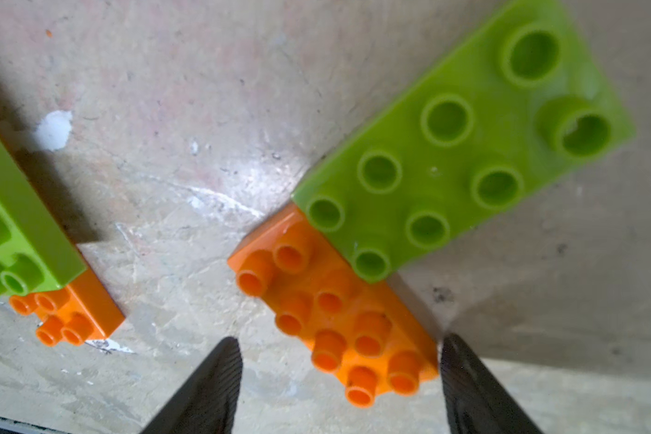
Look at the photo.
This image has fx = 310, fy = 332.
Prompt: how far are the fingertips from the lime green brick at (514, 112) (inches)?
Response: 3.1in

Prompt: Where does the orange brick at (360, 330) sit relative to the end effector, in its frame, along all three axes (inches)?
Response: right by 0.2in, then up by 0.6in, then back by 0.2in

